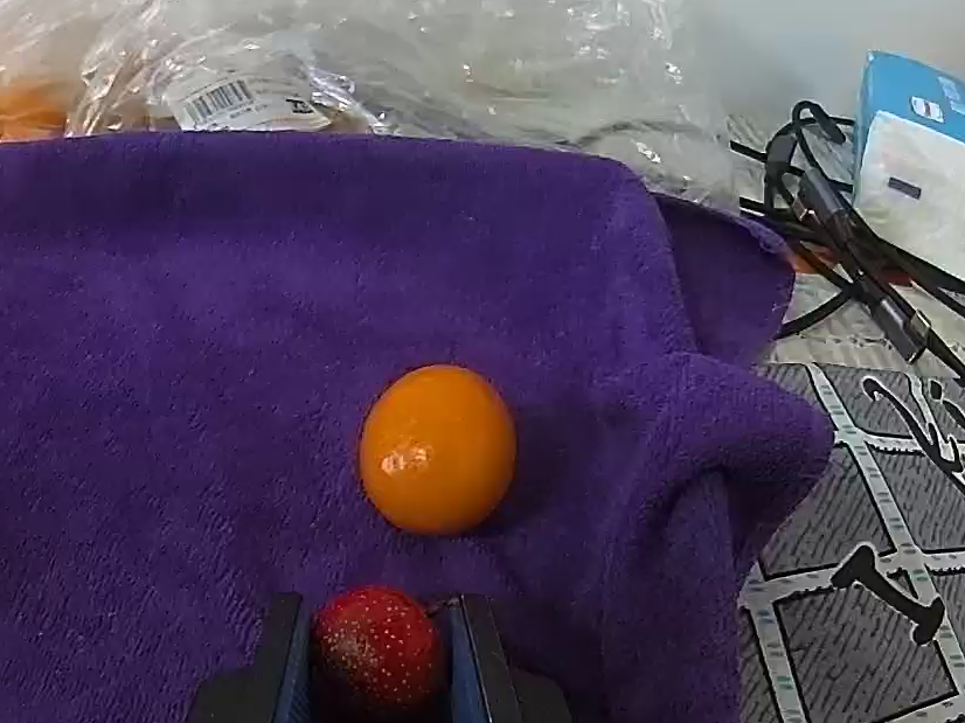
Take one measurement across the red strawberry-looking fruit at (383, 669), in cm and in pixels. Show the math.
True size ~ 2.2 cm
Endpoints: (366, 586), (393, 719)
Size in pixels = sqrt((393 - 366)**2 + (719 - 586)**2) = 136 px
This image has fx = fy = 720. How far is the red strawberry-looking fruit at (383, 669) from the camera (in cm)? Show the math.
Distance = focal length * true size / size in pixels = 720 * 2.2 / 136 = 11.6 cm
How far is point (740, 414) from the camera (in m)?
0.115
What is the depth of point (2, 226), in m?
0.218
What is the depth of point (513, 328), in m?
0.189
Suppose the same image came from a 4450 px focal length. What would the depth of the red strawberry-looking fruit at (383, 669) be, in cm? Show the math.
Distance = focal length * true size / size in pixels = 4450 * 2.2 / 136 = 72.0 cm
